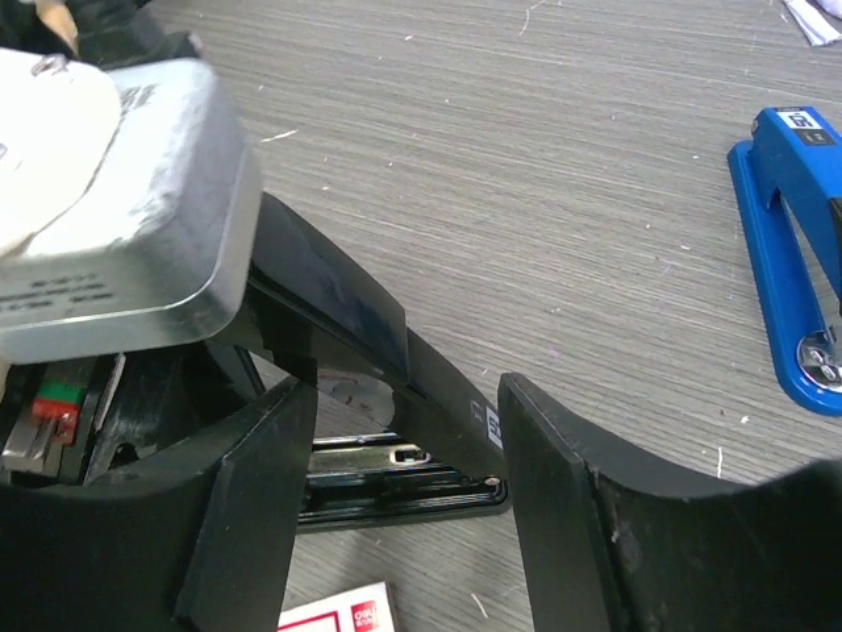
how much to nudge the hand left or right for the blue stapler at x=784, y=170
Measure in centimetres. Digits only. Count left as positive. -17.4
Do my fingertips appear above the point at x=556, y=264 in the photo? no
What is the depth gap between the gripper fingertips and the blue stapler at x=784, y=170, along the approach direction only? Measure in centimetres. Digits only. 12.3
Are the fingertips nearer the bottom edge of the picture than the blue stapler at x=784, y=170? yes
